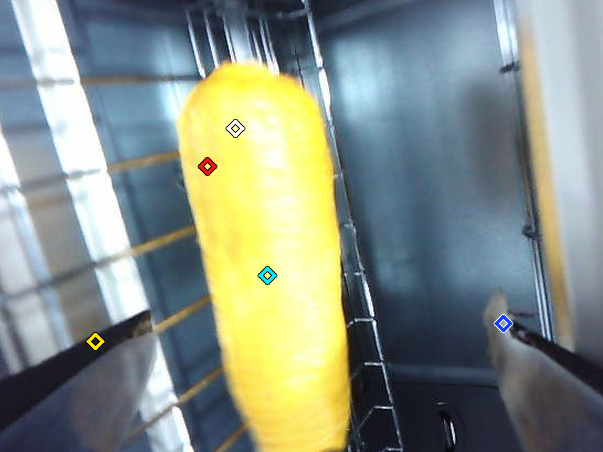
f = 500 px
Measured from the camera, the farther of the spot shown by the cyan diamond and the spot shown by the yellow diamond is the spot shown by the cyan diamond.
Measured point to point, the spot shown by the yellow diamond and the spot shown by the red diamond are 52 millimetres apart.
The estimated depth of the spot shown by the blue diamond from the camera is 106 millimetres.
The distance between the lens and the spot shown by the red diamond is 131 millimetres.
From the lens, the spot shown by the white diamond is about 127 millimetres away.
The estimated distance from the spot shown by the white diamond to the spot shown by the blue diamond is 79 millimetres.
